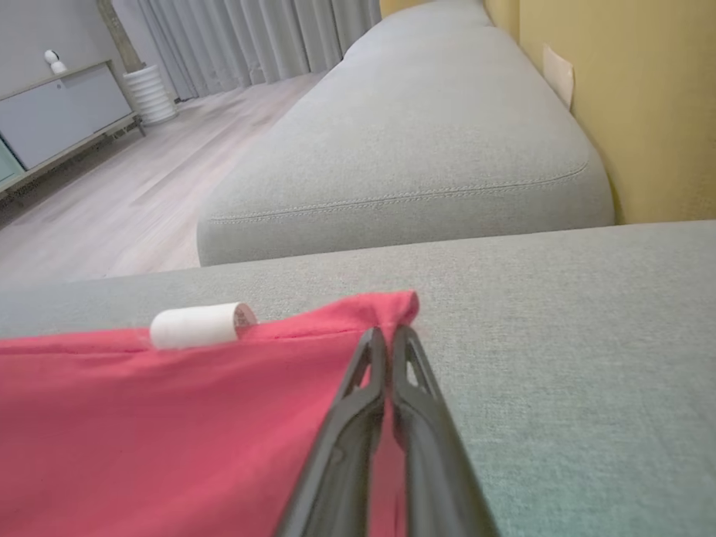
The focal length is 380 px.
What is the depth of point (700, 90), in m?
0.306
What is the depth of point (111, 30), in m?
2.584
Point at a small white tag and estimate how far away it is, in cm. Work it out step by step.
Pixel: (198, 324)
Edge pixels: (150, 332), (256, 320)
Size in pixels = √((256 − 150)² + (332 − 320)²) = 107 px
Actual size ≈ 2.9 cm
Distance from the camera = focal length × actual size ÷ size in pixels = 380 × 2.9 ÷ 107 = 10.3 cm
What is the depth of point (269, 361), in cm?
10.5
